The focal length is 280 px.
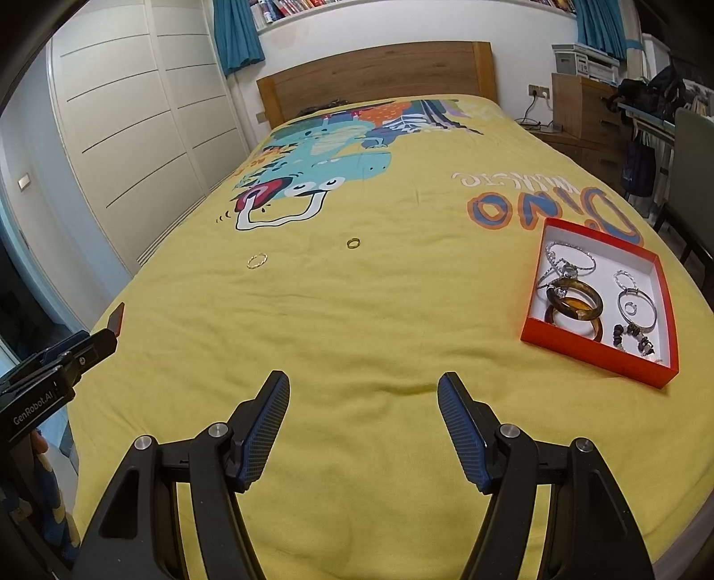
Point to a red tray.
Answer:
(665, 307)

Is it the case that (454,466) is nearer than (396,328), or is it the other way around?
(454,466)

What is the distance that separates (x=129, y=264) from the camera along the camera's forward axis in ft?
2.872

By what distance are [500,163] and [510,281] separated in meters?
0.452

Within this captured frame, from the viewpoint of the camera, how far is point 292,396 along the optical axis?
263 millimetres

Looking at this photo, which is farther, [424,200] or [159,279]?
[159,279]

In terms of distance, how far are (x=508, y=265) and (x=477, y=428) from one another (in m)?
0.302

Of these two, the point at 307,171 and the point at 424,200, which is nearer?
the point at 424,200

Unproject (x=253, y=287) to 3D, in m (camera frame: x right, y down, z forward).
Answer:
(-0.169, -0.026, 0.400)

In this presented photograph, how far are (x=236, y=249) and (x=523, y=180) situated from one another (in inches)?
24.33

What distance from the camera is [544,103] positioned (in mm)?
1185

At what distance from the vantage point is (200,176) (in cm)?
128.0

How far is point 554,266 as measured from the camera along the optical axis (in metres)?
0.298

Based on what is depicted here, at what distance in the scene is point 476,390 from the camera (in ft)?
0.737

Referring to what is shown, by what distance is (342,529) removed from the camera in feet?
0.528

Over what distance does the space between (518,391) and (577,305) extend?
13.2 centimetres

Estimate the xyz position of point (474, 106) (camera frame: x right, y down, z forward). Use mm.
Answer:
(552, -988, 1027)

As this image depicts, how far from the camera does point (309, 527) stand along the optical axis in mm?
165
